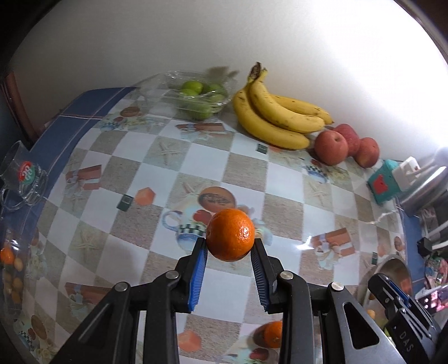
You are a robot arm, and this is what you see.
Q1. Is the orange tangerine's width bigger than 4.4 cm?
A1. no

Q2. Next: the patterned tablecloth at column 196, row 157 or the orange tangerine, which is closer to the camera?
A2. the orange tangerine

